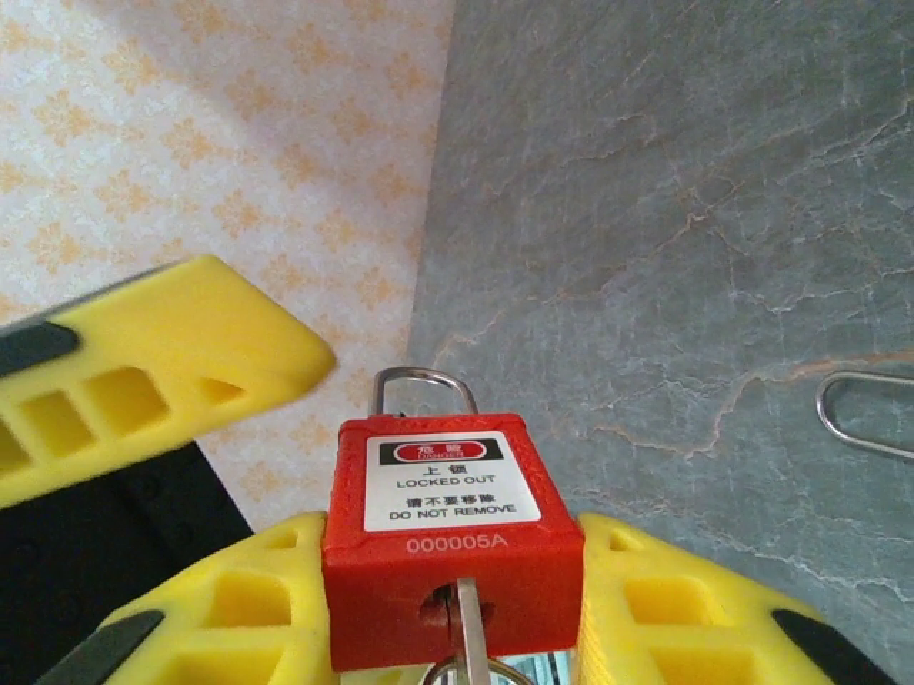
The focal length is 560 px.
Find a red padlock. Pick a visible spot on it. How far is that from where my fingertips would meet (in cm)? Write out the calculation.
Where the fingertips would meet: pixel (464, 547), depth ≈ 9.3 cm
Red padlock: pixel (452, 564), depth ≈ 7.7 cm
Forward = object depth - fingertip depth = 7.7 - 9.3 = -1.6 cm
Right of the fingertips ≈ -0.2 cm
Down from the fingertips ≈ -0.4 cm
Distance = √(forward² + right² + down²) = √((-1.6)² + (-0.2)² + (-0.4)²) = 1.7 cm
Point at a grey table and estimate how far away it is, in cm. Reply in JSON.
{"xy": [686, 214], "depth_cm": 30.6}
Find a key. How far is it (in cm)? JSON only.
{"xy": [471, 628], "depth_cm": 7.5}
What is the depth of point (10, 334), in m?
0.083
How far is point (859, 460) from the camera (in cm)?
21.5
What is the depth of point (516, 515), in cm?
8.5
